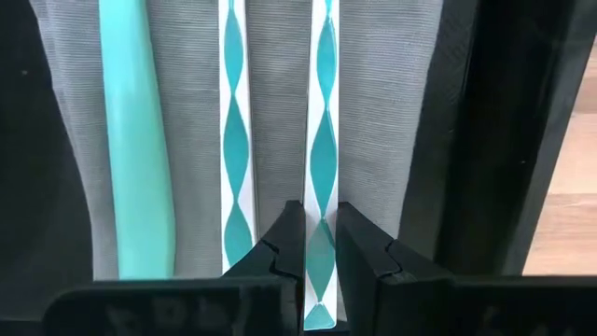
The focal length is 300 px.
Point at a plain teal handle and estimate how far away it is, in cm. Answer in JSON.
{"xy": [135, 140], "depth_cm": 10.0}
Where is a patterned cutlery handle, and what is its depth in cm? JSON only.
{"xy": [320, 187], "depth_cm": 10.5}
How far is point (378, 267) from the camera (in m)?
0.065
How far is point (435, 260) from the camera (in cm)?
12.3
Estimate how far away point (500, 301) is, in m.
0.035
